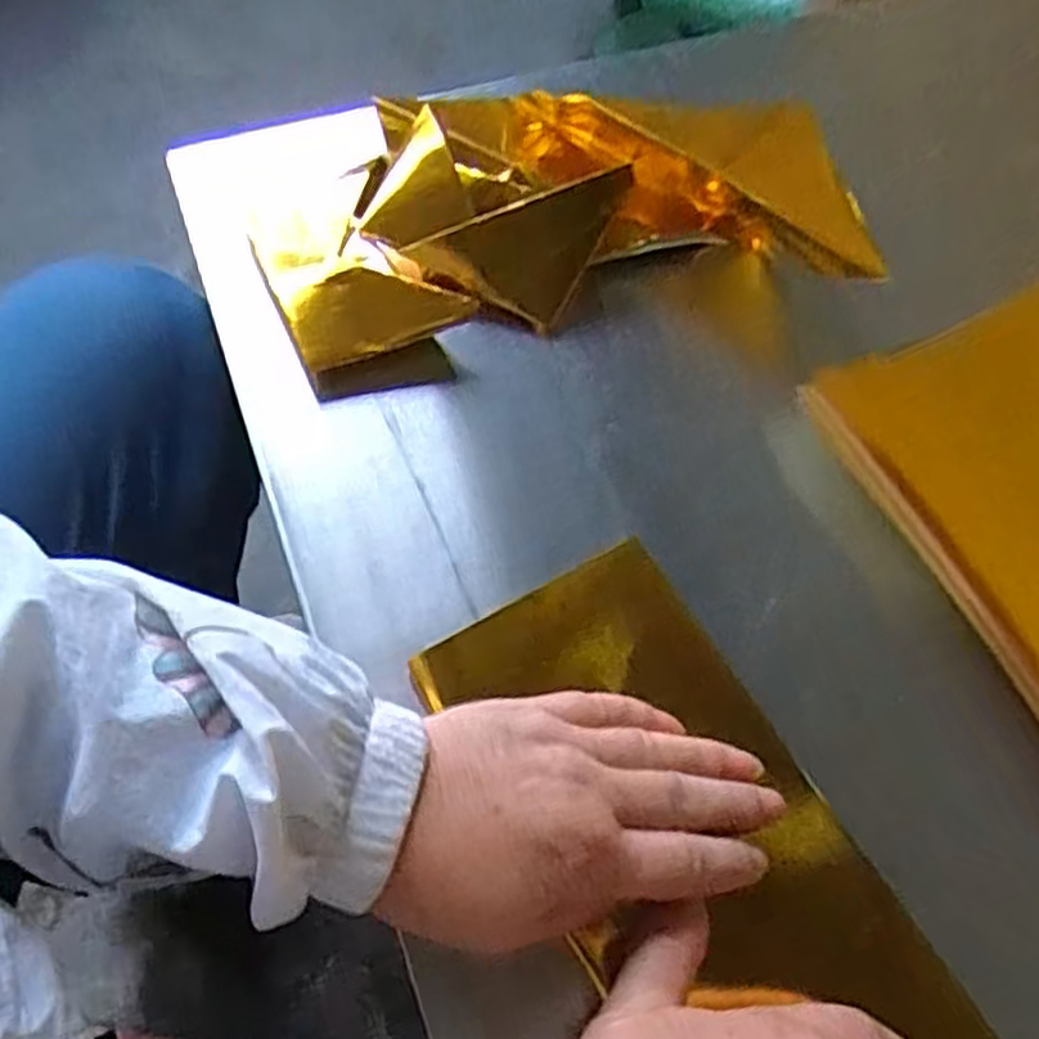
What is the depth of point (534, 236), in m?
0.374
